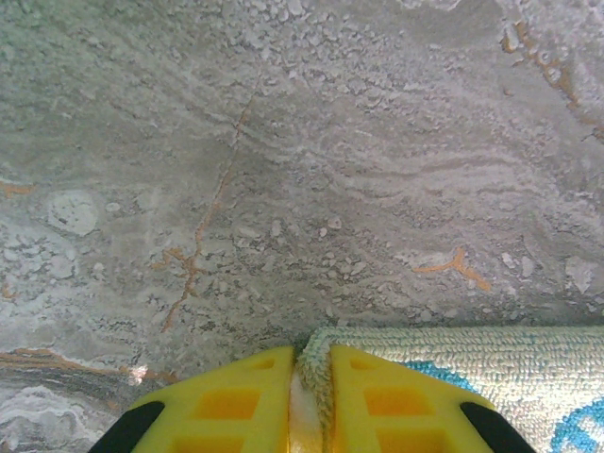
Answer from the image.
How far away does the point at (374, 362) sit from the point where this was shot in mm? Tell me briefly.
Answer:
Depth: 79 millimeters.
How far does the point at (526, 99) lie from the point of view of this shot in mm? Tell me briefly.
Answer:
Roughly 86 millimeters.
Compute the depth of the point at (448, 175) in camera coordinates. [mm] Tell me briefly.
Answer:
88 millimeters, roughly.
